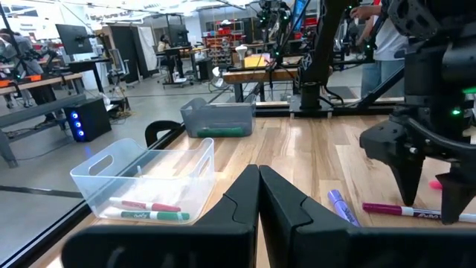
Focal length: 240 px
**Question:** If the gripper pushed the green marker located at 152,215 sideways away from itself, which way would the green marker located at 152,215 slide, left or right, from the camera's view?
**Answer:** Left

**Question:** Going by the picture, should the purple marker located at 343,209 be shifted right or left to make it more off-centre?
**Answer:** Right

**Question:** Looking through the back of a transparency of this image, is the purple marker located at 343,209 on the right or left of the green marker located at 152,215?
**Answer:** Left

